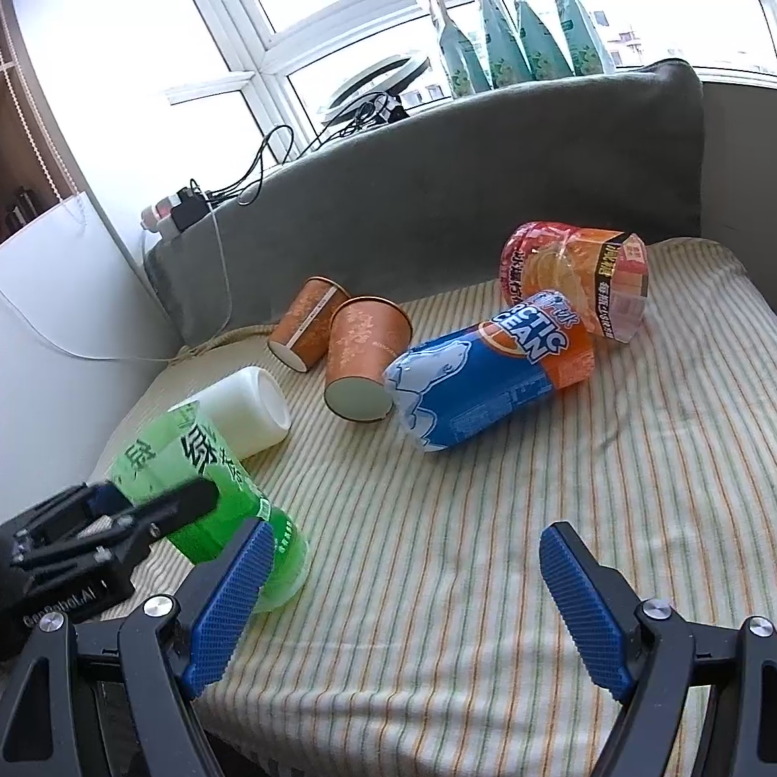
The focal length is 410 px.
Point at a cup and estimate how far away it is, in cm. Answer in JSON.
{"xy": [369, 326], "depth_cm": 30.9}
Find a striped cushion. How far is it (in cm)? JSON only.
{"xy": [421, 672], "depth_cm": 16.4}
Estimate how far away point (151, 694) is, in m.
0.046
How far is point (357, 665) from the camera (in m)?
0.177
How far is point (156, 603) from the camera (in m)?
0.069
